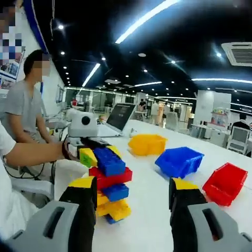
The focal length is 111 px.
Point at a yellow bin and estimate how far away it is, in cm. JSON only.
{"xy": [146, 143], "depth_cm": 50.4}
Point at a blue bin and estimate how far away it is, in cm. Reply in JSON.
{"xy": [179, 161], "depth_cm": 44.8}
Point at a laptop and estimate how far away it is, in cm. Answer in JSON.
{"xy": [120, 116], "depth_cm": 88.4}
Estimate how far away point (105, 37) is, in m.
2.117
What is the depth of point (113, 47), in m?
2.604
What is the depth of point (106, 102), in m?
5.471
